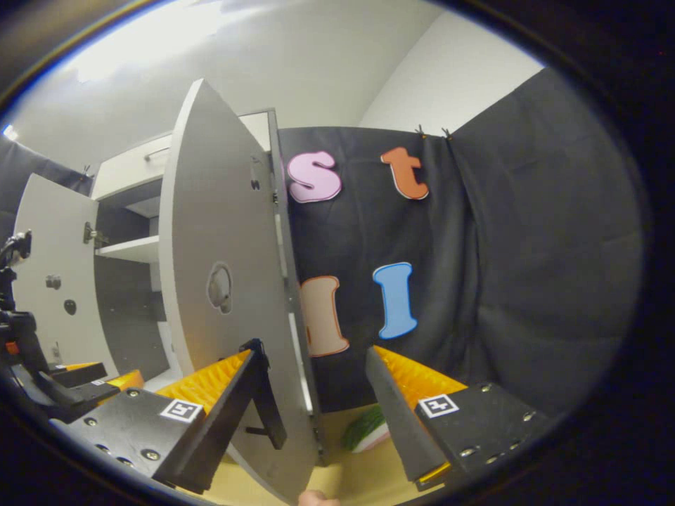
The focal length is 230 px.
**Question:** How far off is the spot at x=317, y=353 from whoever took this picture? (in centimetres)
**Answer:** around 68.8 centimetres

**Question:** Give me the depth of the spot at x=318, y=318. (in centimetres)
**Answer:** around 71.2 centimetres

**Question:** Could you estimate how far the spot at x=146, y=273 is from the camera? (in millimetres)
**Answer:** around 541 millimetres

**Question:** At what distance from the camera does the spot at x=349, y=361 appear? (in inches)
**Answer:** around 28.0 inches

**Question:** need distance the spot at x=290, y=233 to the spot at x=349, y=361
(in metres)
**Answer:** around 0.586 metres

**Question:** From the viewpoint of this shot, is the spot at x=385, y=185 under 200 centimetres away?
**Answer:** yes

